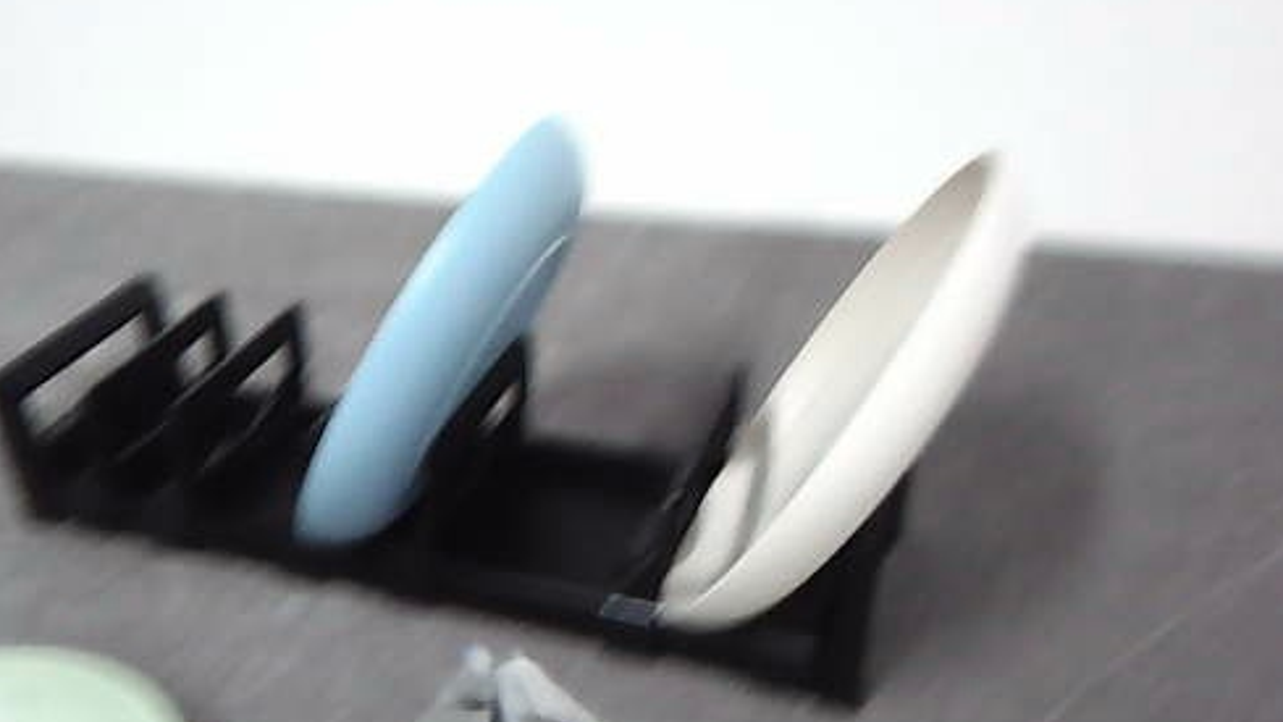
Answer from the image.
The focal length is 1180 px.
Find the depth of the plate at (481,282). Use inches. 16.1 inches
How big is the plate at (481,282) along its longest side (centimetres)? 18.9 centimetres
